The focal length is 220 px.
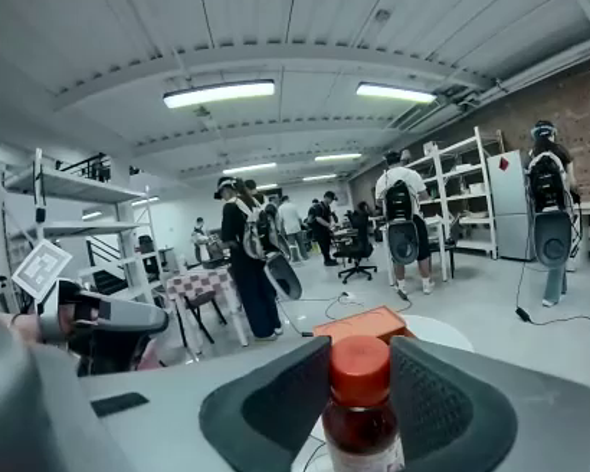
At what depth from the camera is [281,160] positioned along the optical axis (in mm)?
5590

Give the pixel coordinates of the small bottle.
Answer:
[361,422]

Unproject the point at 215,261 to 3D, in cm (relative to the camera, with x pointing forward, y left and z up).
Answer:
(234.7, 84.3, -26.1)

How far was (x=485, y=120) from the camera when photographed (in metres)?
2.50

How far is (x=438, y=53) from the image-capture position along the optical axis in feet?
6.21

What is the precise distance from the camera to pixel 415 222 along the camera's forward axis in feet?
6.65

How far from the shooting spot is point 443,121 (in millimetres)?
3472

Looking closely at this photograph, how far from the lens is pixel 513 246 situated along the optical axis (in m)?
2.02

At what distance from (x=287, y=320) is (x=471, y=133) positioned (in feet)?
14.47

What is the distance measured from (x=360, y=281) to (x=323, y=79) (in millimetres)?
3052

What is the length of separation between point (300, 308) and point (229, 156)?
429.6 cm

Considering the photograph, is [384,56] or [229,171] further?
[229,171]

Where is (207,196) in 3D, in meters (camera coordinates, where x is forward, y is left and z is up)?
(6.017, 2.392, 1.045)

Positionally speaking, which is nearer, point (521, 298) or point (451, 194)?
point (521, 298)

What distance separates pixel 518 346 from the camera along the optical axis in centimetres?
87.2

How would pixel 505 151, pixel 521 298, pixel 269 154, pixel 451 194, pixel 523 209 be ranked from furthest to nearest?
pixel 269 154 → pixel 451 194 → pixel 505 151 → pixel 523 209 → pixel 521 298

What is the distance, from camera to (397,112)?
3812 millimetres

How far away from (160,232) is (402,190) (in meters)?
6.43
